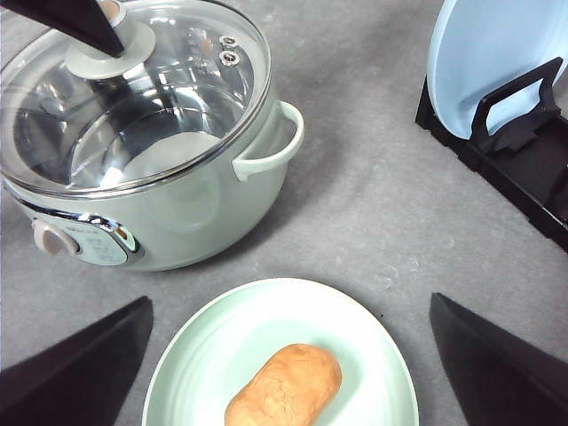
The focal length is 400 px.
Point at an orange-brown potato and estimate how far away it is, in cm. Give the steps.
Pixel: (284, 385)
Endpoints: (247, 384), (340, 384)
Size in pixels = 340 - 247 = 93 px
Physical size ≈ 6.6 cm
Depth = focal length × physical size / size in pixels = 400 × 6.6 / 93 = 28.4 cm
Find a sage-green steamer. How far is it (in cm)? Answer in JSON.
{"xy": [195, 213], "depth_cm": 31.2}
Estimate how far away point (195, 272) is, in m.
0.39
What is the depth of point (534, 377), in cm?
7.8
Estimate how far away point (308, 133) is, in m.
0.47
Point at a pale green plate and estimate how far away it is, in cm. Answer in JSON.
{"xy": [222, 336], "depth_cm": 33.9}
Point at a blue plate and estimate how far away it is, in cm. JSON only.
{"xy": [488, 62], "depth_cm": 40.4}
